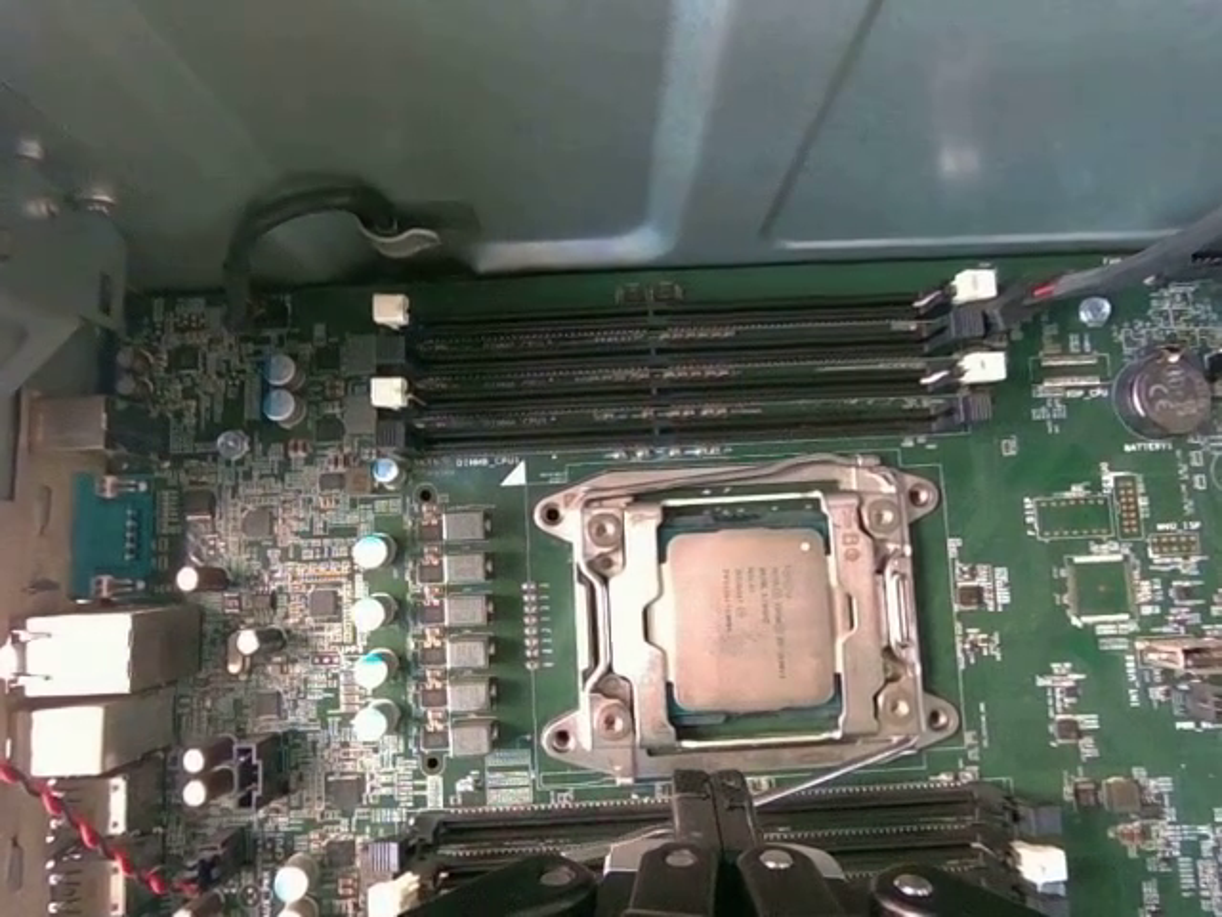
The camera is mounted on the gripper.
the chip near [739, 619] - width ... 0.044m.
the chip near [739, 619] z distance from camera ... 0.181m.
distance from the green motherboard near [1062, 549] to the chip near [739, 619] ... 0.086m.
